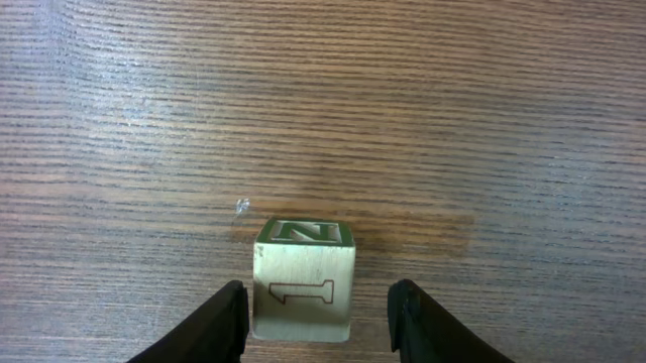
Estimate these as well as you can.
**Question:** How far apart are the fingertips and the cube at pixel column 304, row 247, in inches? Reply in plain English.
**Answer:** The cube at pixel column 304, row 247 is located 0.7 inches from the end effector's fingertips.

